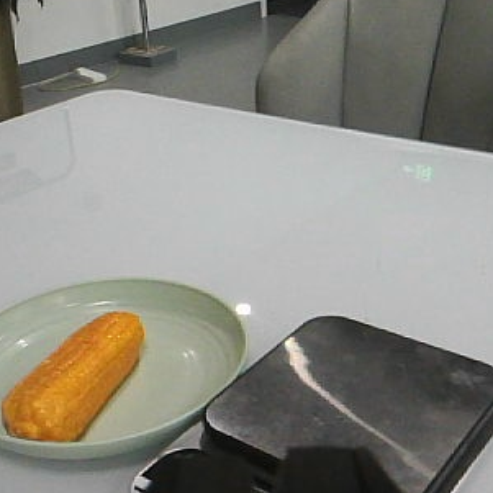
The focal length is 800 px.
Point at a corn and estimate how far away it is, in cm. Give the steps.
Pixel: (51, 407)
Edges: (53, 354), (104, 405)
Apparent size = sqrt((104 - 53)^2 + (405 - 354)^2) = 72 px
Physical size: about 4.5 cm
Distance = focal length * physical size / apparent size = 800 * 4.5 / 72 = 50.0 cm
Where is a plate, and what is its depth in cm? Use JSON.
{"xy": [194, 351], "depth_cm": 56.7}
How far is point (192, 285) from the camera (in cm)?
60.6
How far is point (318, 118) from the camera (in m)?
1.272
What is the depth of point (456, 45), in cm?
119.8
